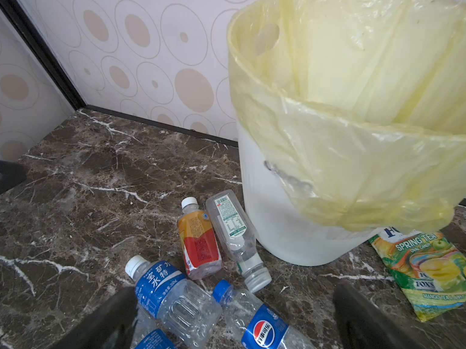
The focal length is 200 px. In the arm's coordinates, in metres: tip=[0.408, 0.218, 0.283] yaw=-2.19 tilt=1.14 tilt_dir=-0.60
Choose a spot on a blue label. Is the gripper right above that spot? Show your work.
Blue label: at (266, 329)
Going straight down, the gripper lands at: (239, 332)
Error right in the image ≈ 0.035 m
Error up in the image ≈ 0.002 m
Image right, in the arm's axes = (cos(yaw), sin(yaw)) = (cos(-2.19), sin(-2.19)) = (-0.580, -0.814)
Image up, in the arm's axes = (-sin(yaw), cos(yaw)) = (0.814, -0.580)
Move = error right * image right + error up * image up = 0.035 * (-0.580, -0.814) + 0.002 * (0.814, -0.580) = (-0.019, -0.030) m
Target = tip + move = (0.408, 0.218) + (-0.019, -0.030) = (0.389, 0.188) m
Distance to move = sqrt((-0.019)^2 + (-0.030)^2) = 0.036 m
Lined up (within 0.02 m)? 0.036 >= 0.02, so no
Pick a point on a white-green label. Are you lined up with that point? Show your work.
White-green label: at (234, 224)
Going straight down, the gripper lands at: (239, 332)
Error right in the image ≈ -0.005 m
Error up in the image ≈ 0.138 m
Image right, in the arm's axes = (cos(yaw), sin(yaw)) = (cos(-2.19), sin(-2.19)) = (-0.580, -0.814)
Image up, in the arm's axes = (-sin(yaw), cos(yaw)) = (0.814, -0.580)
Move = error right * image right + error up * image up = -0.005 * (-0.580, -0.814) + 0.138 * (0.814, -0.580) = (0.115, -0.076) m
Target = tip + move = (0.408, 0.218) + (0.115, -0.076) = (0.523, 0.142) m
Distance to move = sqrt(0.115^2 + (-0.076)^2) = 0.138 m
Lined up (within 0.02 m)? 0.138 >= 0.02, so no
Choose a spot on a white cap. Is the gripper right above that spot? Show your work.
White cap: at (133, 263)
Going straight down, the gripper lands at: (239, 332)
Error right in the image ≈ -0.166 m
Error up in the image ≈ 0.085 m
Image right, in the arm's axes = (cos(yaw), sin(yaw)) = (cos(-2.19), sin(-2.19)) = (-0.580, -0.814)
Image up, in the arm's axes = (-sin(yaw), cos(yaw)) = (0.814, -0.580)
Move = error right * image right + error up * image up = -0.166 * (-0.580, -0.814) + 0.085 * (0.814, -0.580) = (0.165, 0.086) m
Target = tip + move = (0.408, 0.218) + (0.165, 0.086) = (0.573, 0.304) m
Distance to move = sqrt(0.165^2 + 0.086^2) = 0.186 m
Lined up (within 0.02 m)? 0.186 >= 0.02, so no
